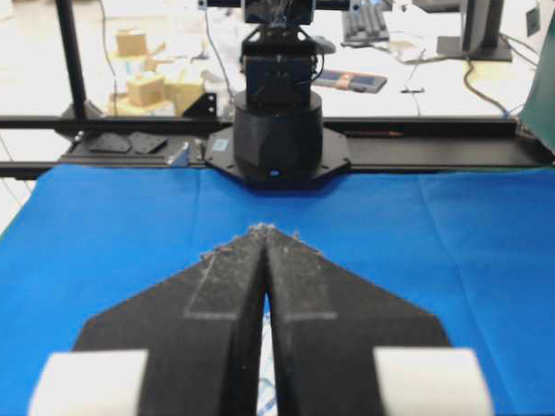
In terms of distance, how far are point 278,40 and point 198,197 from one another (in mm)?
236

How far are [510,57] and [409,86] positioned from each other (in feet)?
1.165

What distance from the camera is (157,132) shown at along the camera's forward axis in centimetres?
103.0

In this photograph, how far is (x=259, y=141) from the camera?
2.789 feet

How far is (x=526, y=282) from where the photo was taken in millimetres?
646

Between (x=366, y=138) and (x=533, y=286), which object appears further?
(x=366, y=138)

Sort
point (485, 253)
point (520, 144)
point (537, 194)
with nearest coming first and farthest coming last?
point (485, 253), point (537, 194), point (520, 144)

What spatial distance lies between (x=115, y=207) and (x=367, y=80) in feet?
2.957

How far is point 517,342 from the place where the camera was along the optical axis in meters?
0.562

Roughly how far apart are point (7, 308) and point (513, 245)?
22.32 inches

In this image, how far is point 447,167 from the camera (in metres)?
0.899

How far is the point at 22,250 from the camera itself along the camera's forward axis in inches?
26.88

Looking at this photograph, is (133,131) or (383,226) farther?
(133,131)

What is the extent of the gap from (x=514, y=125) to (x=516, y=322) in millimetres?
559

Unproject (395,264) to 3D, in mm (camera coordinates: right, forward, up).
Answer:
(133, 671, -64)

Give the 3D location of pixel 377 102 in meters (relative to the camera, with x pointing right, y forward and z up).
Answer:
(0.224, 1.343, 0.236)

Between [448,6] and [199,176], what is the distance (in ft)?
5.077

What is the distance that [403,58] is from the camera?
165.5 centimetres

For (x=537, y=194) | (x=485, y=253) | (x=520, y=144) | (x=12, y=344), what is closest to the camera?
(x=12, y=344)

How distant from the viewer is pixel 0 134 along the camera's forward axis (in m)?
1.037

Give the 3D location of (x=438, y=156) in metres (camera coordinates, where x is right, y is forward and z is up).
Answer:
(0.258, 0.959, 0.082)

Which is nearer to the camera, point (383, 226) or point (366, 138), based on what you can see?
point (383, 226)

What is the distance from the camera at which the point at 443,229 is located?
2.422 ft
